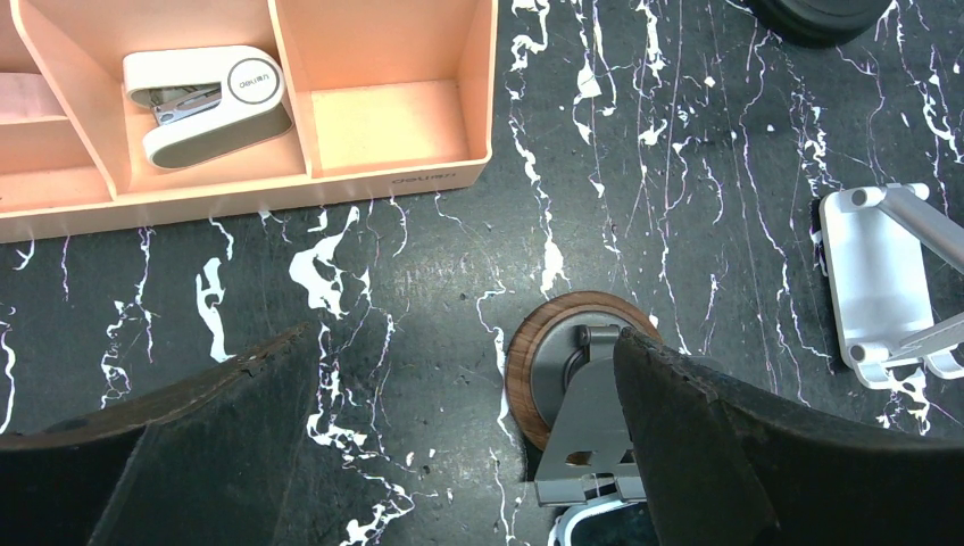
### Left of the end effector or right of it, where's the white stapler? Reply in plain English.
Relative to my fingers, the white stapler is on my left.

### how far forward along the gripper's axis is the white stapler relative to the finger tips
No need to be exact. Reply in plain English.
The forward distance from the fingertips along the gripper's pointing direction to the white stapler is 110 millimeters.

